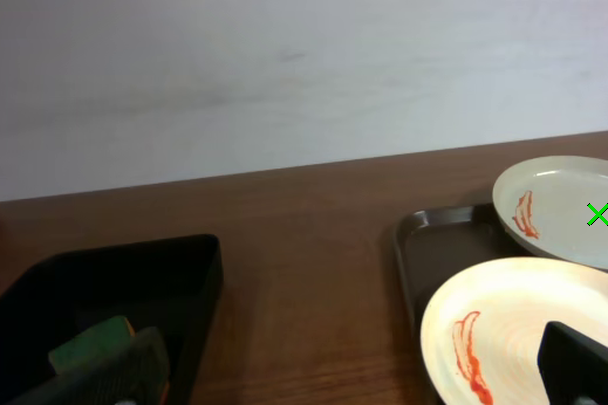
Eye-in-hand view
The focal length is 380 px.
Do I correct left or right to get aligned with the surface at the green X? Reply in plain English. Right for the surface at the green X.
